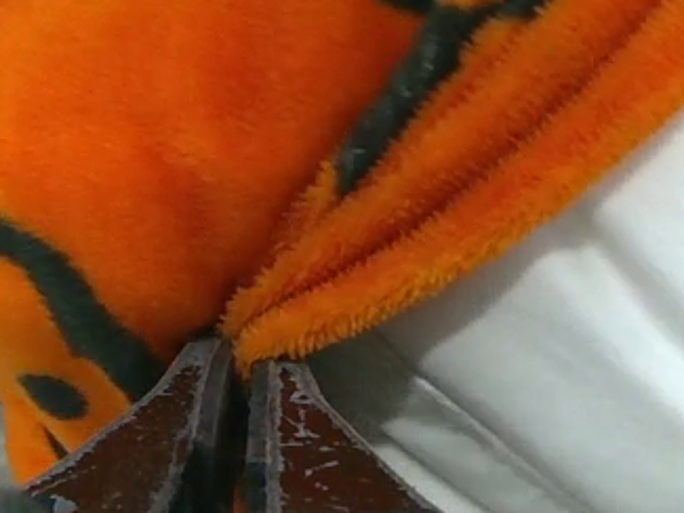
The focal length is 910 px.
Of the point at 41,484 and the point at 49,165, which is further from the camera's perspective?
the point at 49,165

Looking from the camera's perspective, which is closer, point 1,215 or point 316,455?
point 316,455

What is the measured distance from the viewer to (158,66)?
136mm

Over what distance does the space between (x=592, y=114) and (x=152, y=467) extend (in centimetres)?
8.4

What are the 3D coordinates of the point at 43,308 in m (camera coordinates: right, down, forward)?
(-0.047, 0.008, 0.140)

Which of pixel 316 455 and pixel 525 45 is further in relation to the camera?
pixel 525 45

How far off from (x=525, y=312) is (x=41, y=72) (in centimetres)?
8.6

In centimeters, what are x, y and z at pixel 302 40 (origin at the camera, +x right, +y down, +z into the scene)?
(-0.6, -3.3, 13.8)

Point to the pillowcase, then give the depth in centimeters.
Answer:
[240,99], 13.8 centimeters

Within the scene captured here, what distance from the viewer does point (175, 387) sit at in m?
0.109

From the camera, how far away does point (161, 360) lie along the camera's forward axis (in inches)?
5.68

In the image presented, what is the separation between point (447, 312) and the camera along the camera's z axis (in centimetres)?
15.4

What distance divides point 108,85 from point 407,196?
0.048 meters

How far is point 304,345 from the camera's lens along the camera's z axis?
13.5 cm

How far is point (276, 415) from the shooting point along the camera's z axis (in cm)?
10.0

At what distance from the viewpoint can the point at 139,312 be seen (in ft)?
0.461

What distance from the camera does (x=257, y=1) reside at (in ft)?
0.446

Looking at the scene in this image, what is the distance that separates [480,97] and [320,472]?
0.228 feet
